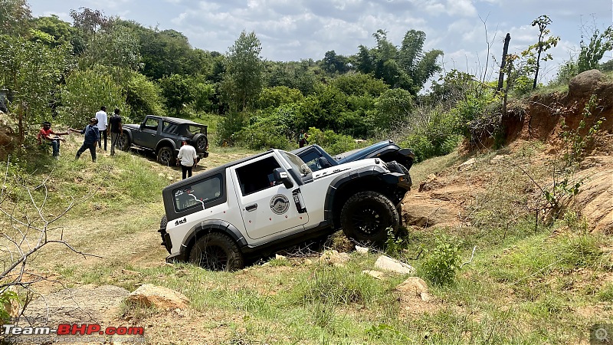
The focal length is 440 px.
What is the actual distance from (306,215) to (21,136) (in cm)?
907

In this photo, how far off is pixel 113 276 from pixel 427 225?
505 cm

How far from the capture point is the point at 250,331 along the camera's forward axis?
363cm

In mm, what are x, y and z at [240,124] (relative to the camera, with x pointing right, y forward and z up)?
(-4740, 31297, 3425)

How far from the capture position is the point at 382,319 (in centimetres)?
429

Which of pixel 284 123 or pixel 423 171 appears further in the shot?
pixel 284 123

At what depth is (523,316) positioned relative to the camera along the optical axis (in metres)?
4.27

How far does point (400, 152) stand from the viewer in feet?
33.5

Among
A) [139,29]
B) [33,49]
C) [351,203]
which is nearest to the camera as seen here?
[351,203]

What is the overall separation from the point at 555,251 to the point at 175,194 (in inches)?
220

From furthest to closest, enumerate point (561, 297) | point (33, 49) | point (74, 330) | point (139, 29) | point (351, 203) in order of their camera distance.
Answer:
point (139, 29), point (33, 49), point (351, 203), point (561, 297), point (74, 330)

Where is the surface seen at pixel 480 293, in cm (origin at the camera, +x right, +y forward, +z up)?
(193, 486, -134)

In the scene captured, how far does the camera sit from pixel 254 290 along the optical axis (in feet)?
16.8

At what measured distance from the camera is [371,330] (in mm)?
3889

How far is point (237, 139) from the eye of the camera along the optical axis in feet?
95.1

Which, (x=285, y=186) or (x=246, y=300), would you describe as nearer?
(x=246, y=300)

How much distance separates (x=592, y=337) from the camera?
12.5 ft

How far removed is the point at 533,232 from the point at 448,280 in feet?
6.80

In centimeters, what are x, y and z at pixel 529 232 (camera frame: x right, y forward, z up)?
(328, 644, -89)

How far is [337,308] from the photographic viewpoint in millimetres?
4625

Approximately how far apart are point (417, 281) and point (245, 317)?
2138 millimetres

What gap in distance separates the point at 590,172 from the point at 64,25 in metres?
73.4

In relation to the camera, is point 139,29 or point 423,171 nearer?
point 423,171
